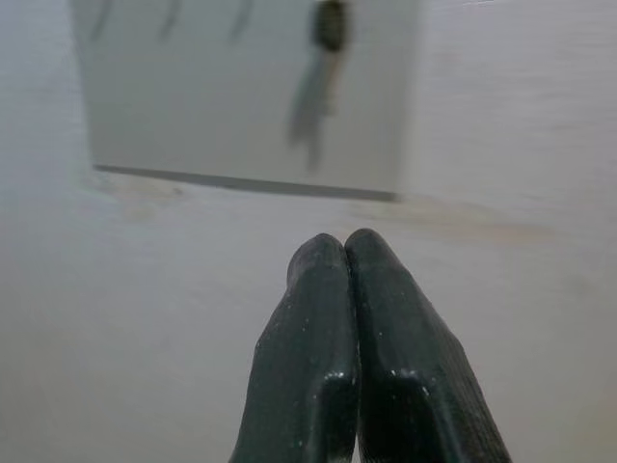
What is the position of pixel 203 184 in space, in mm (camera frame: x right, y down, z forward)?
(-88, -36, 328)

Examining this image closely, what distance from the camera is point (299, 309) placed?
0.218ft

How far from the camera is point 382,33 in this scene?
253 mm

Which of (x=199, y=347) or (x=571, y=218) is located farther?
(x=199, y=347)

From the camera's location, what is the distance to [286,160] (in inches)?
11.85

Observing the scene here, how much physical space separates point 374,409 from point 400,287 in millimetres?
21

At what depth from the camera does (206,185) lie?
1.077 feet

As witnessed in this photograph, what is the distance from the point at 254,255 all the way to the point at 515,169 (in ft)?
0.704

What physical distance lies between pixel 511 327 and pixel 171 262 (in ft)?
0.988

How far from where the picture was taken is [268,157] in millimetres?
304

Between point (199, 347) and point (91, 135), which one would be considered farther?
point (199, 347)

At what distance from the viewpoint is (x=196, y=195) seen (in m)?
0.334

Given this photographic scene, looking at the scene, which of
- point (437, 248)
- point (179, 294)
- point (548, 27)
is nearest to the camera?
point (548, 27)

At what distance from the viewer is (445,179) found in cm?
28.3

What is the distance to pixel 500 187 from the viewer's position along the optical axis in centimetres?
27.8

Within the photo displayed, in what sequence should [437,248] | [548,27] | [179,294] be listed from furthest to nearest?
[179,294] → [437,248] → [548,27]

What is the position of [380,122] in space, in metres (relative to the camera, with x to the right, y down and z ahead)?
(0.050, -0.074, 0.275)

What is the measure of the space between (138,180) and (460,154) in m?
0.265

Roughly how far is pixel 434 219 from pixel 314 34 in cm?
15.7

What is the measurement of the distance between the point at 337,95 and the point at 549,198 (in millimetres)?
166

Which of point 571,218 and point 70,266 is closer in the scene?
point 571,218

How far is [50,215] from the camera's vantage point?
381 mm

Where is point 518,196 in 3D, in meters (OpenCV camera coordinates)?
(0.149, -0.022, 0.278)
